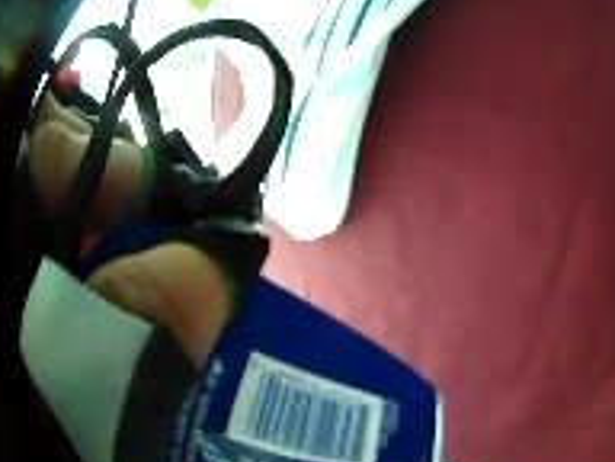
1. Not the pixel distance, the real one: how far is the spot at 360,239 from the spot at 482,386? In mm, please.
About 134 mm, straight-line.
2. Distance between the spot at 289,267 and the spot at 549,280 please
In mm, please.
The distance is about 286 mm.
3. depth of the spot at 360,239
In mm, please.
I'd say 184 mm.
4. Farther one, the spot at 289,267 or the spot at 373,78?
It would be the spot at 289,267.
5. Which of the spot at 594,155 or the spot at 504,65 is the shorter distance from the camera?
The spot at 594,155.
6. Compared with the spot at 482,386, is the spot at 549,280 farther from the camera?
No
